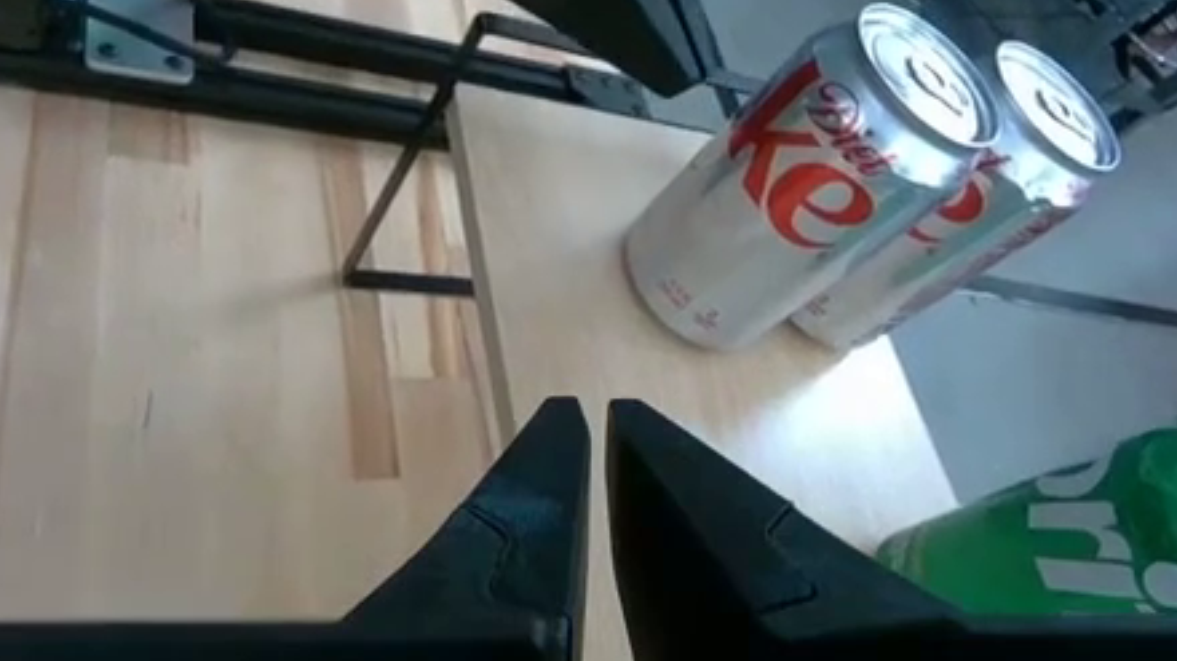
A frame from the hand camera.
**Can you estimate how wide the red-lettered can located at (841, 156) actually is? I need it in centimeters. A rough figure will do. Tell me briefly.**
roughly 6 centimeters

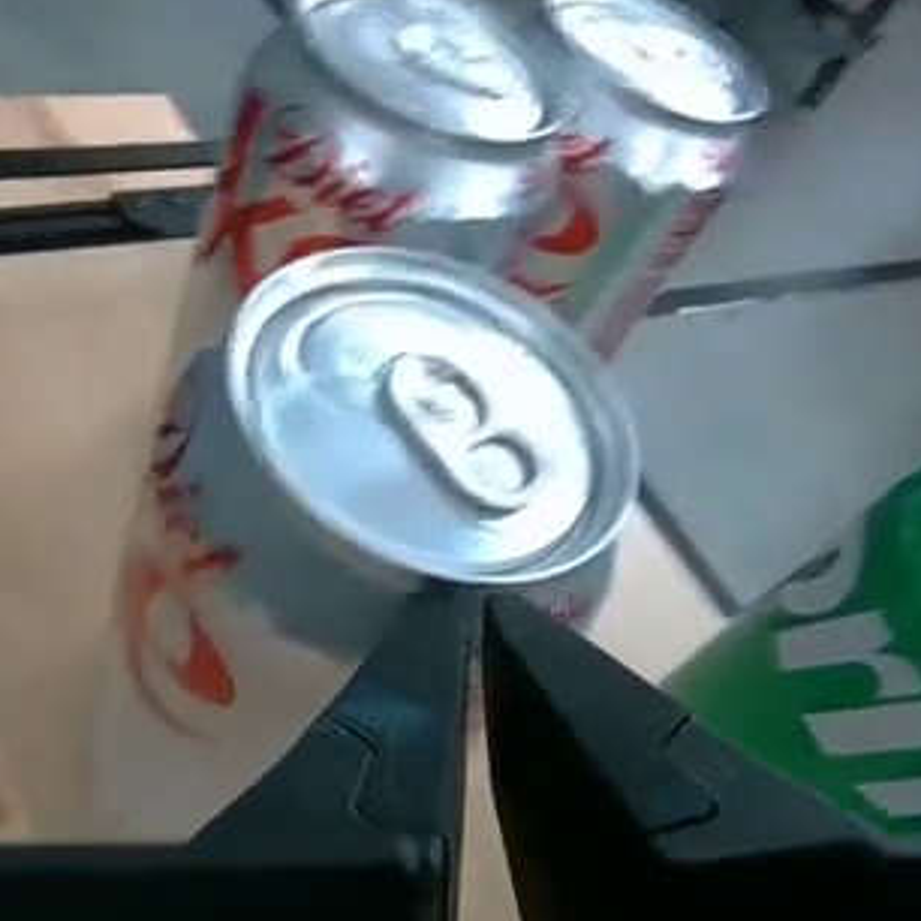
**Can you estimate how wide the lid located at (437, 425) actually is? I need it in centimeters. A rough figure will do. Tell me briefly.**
roughly 5 centimeters

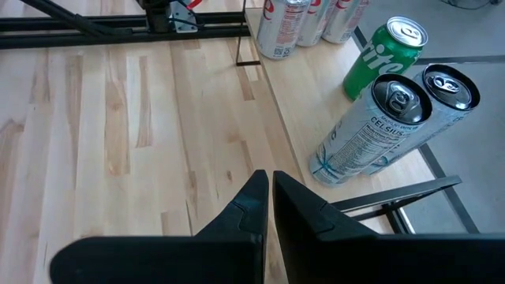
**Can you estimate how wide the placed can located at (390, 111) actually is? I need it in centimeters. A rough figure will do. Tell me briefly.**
roughly 5 centimeters

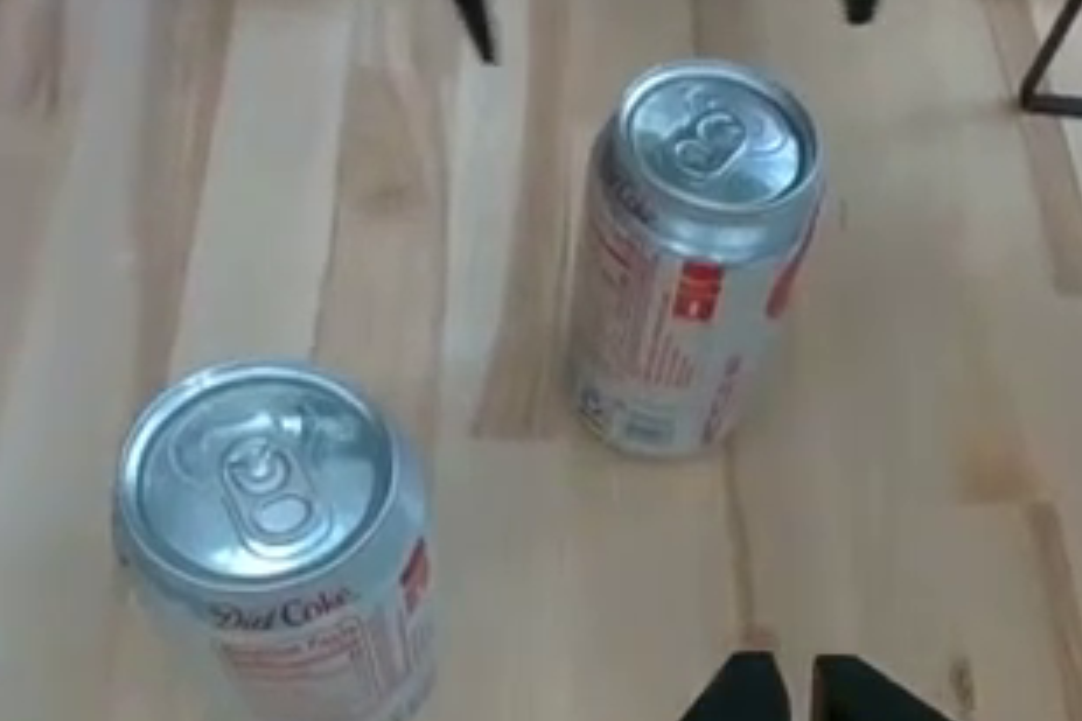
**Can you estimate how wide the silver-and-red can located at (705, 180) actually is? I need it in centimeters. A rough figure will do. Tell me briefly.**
roughly 6 centimeters

